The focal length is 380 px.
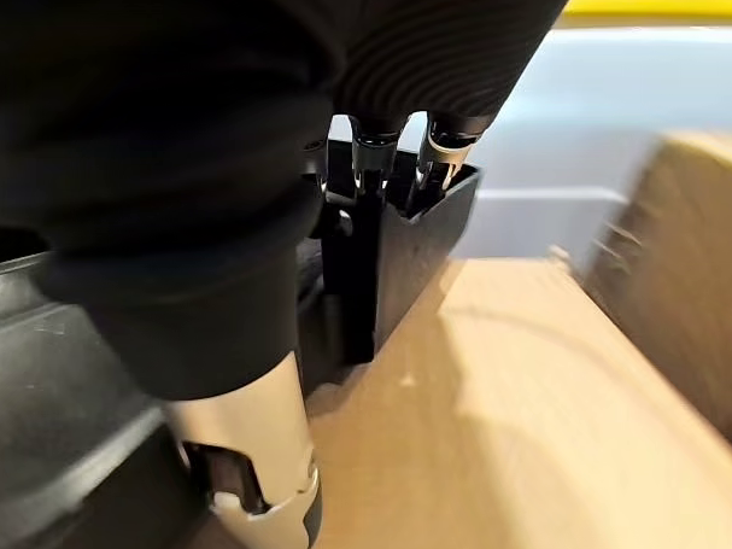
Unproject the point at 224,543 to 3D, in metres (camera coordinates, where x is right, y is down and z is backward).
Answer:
(-0.036, 0.069, -0.093)

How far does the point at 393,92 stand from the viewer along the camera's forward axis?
0.083 metres

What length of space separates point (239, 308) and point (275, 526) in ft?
0.178

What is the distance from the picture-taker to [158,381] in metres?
0.062

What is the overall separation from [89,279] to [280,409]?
0.131ft

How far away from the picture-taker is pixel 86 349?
0.160m

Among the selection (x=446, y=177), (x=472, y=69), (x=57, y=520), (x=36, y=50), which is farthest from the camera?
(x=446, y=177)

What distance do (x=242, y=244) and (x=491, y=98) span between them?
0.070m

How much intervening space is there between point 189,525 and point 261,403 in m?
0.042

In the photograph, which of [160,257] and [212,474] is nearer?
[160,257]

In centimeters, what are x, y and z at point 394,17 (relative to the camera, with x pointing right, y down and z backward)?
(0.5, -4.2, -6.5)

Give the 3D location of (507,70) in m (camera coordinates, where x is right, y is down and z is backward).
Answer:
(0.029, -0.042, -0.083)

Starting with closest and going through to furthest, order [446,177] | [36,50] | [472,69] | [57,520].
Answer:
1. [36,50]
2. [57,520]
3. [472,69]
4. [446,177]

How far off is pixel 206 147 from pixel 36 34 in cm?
1.8

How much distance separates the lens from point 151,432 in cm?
6.8

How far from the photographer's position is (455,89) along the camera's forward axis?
8.5 cm

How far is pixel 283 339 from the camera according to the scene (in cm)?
6.9

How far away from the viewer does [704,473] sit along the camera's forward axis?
13.3cm

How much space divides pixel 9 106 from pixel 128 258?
0.020 m

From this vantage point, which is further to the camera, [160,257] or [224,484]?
[224,484]

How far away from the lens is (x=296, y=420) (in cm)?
7.7

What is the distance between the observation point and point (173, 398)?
6.4 centimetres

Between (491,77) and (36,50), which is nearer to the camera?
(36,50)
